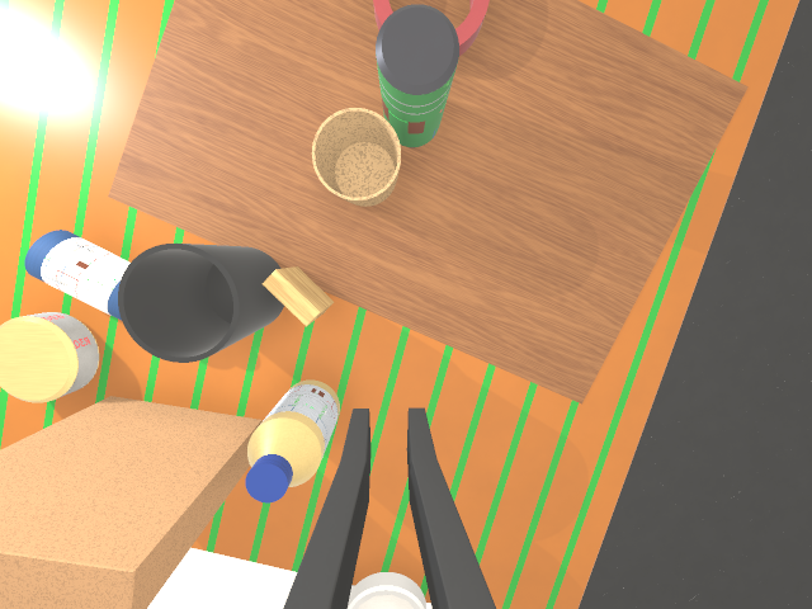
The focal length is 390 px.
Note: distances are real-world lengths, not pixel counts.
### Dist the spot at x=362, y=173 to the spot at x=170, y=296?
0.204 metres.

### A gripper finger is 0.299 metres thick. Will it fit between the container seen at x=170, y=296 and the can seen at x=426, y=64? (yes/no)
No.

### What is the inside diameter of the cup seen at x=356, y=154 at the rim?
0.066 metres.

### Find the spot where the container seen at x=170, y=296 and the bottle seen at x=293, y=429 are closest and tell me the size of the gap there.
0.067 metres.

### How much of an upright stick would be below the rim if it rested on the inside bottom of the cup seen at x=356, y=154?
0.071 metres.

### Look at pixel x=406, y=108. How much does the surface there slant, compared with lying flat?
90°.

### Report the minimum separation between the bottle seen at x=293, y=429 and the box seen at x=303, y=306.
0.071 metres.

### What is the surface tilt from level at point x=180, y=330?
90°.

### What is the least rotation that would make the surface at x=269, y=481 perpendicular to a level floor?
90°.

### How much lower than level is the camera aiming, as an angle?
83°.

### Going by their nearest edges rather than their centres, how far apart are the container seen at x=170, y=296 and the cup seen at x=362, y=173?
0.089 metres.

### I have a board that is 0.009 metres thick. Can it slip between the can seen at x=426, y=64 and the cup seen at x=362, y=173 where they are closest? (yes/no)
No.

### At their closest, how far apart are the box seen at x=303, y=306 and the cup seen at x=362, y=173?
0.079 metres.

